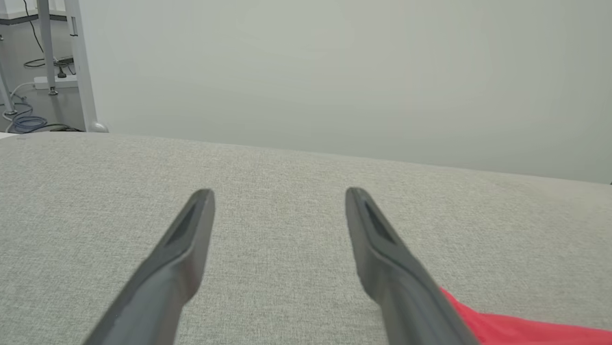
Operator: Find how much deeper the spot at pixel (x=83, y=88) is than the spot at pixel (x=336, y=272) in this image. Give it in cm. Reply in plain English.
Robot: The spot at pixel (x=83, y=88) is 36.3 centimeters farther back.
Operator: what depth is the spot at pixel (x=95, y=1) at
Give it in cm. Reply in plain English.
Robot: 55.8 centimeters from the camera.
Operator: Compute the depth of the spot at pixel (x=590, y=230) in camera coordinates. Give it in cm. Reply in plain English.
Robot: 40.8 centimeters from the camera.
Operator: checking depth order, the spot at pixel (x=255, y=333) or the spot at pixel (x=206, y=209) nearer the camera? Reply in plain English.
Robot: It looks like the spot at pixel (x=206, y=209) is nearer.
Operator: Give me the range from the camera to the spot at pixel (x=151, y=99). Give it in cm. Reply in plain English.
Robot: About 65.6 centimeters from the camera.
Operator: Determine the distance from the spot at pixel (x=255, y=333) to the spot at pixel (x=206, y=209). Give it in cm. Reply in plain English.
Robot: Estimated: 15.5 centimeters.
